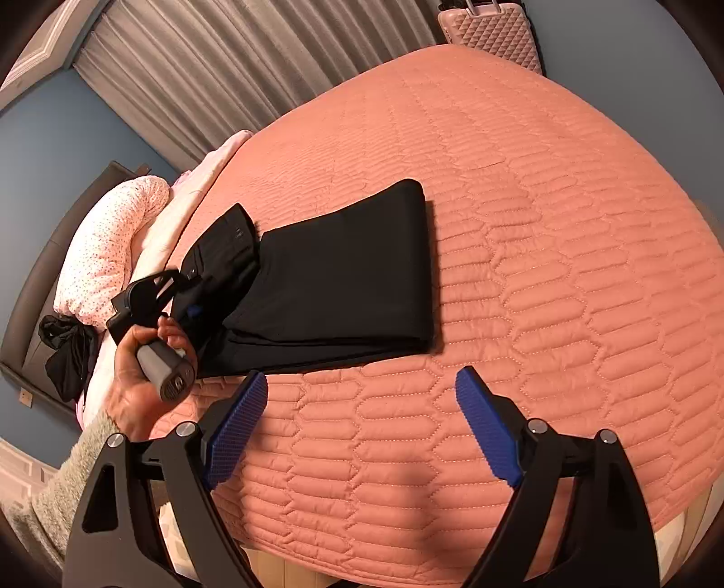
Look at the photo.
depth to the salmon quilted bed at column 543, row 271: 20.4 cm
depth at point column 535, row 255: 21.5 cm
closer: point column 319, row 426 or point column 239, row 185: point column 319, row 426
